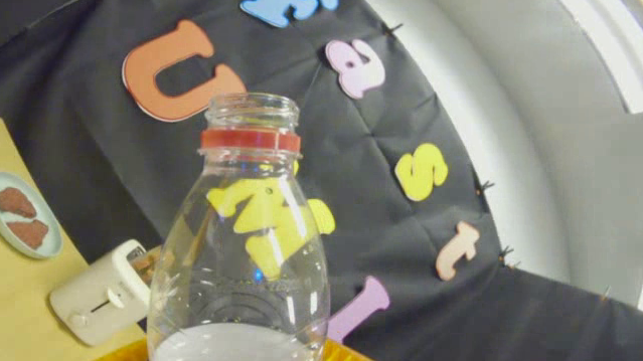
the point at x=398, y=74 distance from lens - 47.0 inches
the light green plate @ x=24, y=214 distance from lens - 17.2 inches
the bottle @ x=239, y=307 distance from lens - 3.2 inches
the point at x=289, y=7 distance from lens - 39.4 inches
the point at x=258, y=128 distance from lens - 3.7 inches
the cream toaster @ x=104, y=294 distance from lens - 14.7 inches
